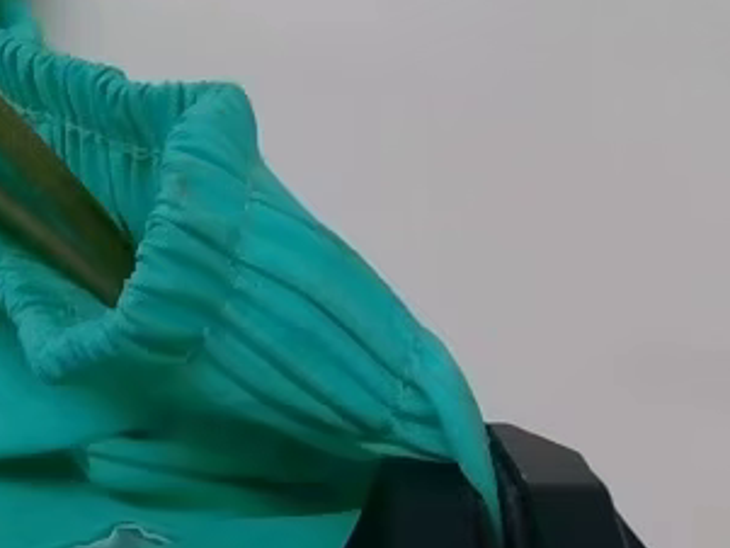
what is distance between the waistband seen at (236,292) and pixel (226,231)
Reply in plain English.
About 0.005 meters.
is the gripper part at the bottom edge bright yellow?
No, it's black.
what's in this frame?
A close-up of teal fabric with a gathered, elastic-looking edge, with a dark gripper part at the bottom and a plain pale grey background.
